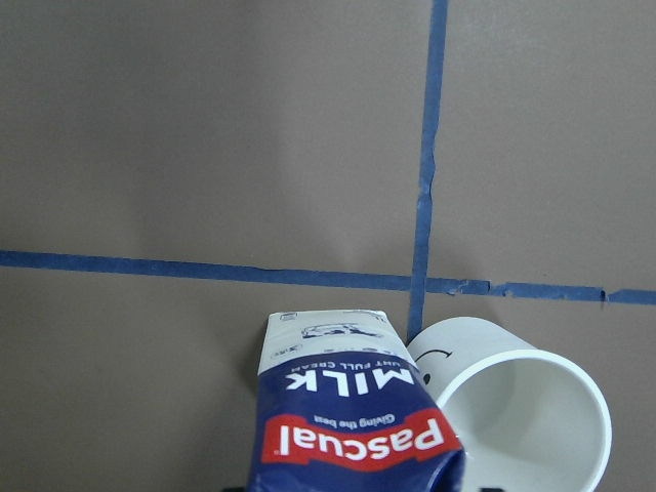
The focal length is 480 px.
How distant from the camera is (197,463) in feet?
1.069

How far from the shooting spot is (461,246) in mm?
337

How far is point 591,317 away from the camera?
1.152ft

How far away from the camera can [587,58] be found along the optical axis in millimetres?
337

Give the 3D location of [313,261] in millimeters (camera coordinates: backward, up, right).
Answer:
(-326, -9, -11)

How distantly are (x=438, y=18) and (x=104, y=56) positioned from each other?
22.1cm

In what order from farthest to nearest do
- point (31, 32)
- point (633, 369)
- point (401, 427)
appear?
point (633, 369) → point (31, 32) → point (401, 427)

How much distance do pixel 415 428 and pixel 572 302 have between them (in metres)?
0.224

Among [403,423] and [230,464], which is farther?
[230,464]

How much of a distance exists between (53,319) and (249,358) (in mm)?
129

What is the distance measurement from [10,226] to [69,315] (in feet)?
0.221

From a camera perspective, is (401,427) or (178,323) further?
(178,323)

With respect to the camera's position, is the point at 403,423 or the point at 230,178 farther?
the point at 230,178

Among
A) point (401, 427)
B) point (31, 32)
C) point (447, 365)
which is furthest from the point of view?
point (31, 32)

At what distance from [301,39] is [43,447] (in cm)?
31.9

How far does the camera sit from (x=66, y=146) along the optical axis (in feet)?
0.996

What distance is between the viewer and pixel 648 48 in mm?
342

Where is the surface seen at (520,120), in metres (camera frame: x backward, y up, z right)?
(-0.335, 0.090, 0.135)

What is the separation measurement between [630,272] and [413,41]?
0.231m

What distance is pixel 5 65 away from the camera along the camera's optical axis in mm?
296

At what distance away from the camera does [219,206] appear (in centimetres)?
31.6

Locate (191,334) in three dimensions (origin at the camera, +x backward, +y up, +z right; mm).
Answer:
(-320, -58, -92)

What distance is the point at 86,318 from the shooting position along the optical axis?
0.311 m
